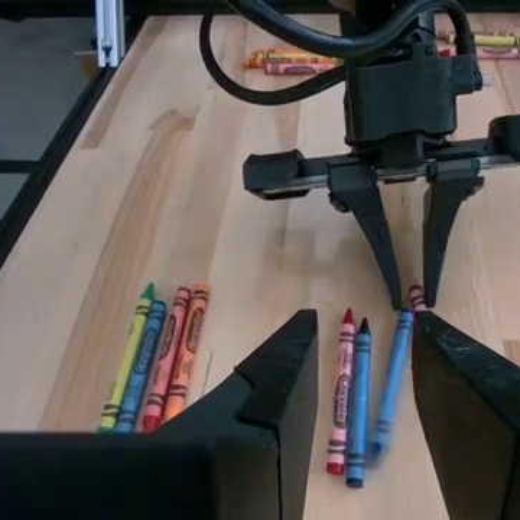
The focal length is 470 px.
the crayons near (363, 376) distance from viewpoint:
10 in
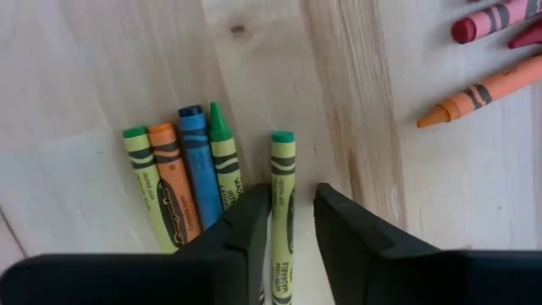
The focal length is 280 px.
the yellow-green wax crayon near (282, 182) distance from viewpoint:
4 in
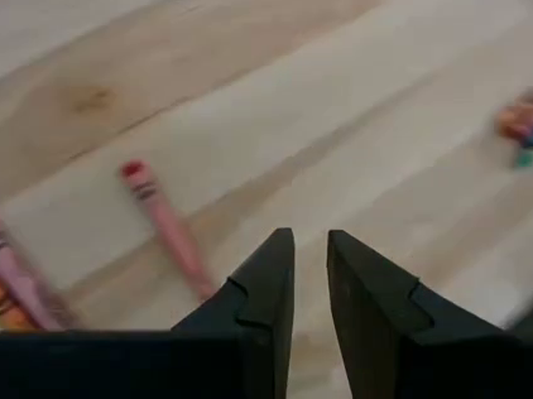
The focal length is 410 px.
the pink crayon near (167, 225) distance from viewpoint:
7 in
